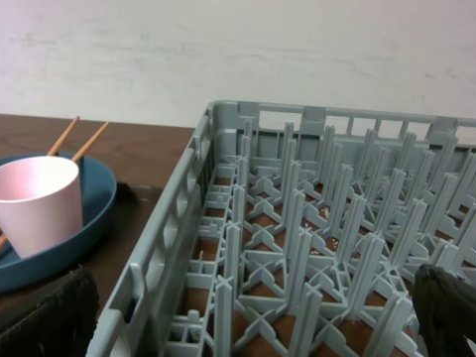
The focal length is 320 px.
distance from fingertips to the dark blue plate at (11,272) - 24.4 centimetres
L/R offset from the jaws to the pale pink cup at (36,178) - 20.3 centimetres to the left
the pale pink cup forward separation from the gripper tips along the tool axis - 20.3 centimetres
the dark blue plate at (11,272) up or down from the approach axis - down
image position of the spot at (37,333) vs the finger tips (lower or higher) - lower
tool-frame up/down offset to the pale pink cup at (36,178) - 5.7 centimetres down
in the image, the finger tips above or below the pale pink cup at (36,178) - below
